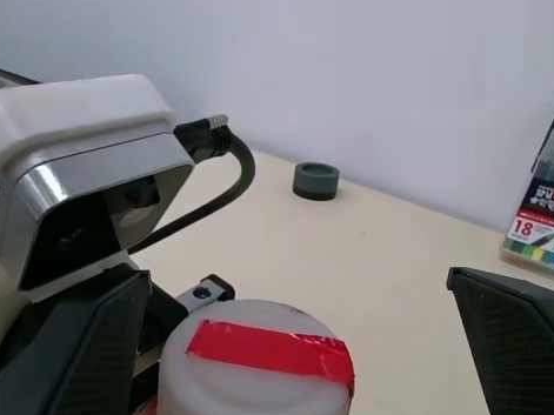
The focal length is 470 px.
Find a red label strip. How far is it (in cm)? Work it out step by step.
Position in the image: (221, 341)
Endpoints: (196, 330), (352, 369)
Size in pixels = sqrt((352 - 196)**2 + (369 - 330)**2) = 161 px
True size ~ 3.5 cm
Depth = focal length * true size / size in pixels = 470 * 3.5 / 161 = 10.2 cm
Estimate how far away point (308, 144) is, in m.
0.71
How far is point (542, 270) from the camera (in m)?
0.50
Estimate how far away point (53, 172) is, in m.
0.09
